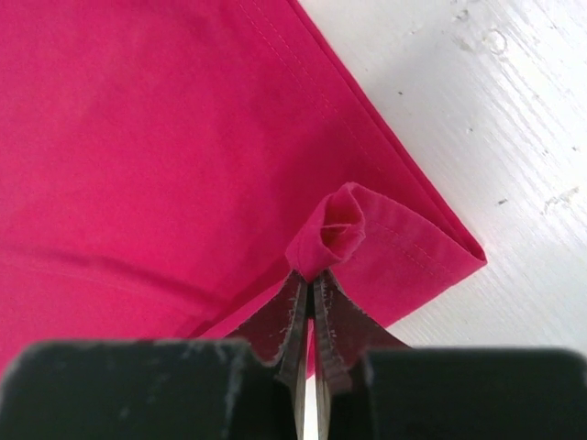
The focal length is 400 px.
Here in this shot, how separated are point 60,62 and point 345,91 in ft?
0.583

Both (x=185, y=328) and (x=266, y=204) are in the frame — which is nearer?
(x=266, y=204)

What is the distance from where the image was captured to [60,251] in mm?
301

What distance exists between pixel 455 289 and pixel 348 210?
96mm

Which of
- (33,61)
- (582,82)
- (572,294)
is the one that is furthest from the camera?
(33,61)

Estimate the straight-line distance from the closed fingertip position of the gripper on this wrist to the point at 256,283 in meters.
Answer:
0.107

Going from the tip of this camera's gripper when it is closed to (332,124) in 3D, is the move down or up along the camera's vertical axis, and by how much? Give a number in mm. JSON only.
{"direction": "up", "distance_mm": 66}

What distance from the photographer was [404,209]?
0.185 metres

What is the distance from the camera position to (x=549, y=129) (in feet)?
0.549

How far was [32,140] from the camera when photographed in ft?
0.900

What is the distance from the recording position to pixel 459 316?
0.211 meters

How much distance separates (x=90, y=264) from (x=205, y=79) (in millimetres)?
168

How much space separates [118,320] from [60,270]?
0.059 metres

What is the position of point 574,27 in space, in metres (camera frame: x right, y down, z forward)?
(0.114, -0.078, 0.153)

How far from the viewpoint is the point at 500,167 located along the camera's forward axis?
17.9 centimetres

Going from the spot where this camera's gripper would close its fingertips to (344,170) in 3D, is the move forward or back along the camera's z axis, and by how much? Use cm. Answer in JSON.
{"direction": "forward", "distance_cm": 5.6}

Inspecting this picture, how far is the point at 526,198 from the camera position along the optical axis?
0.590ft

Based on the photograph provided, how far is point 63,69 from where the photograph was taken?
0.246 meters

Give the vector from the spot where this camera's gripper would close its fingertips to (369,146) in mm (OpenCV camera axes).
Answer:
(32, -54, 47)

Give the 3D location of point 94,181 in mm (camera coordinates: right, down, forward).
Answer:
(-132, -26, 268)

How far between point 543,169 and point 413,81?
72mm

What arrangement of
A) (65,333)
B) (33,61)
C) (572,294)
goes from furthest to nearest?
1. (65,333)
2. (33,61)
3. (572,294)

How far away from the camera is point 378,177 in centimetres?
20.0

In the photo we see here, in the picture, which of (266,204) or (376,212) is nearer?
(376,212)

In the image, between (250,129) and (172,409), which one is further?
(250,129)

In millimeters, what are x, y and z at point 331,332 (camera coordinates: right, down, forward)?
(8, 23, 82)

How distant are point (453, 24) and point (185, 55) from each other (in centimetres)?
13.6
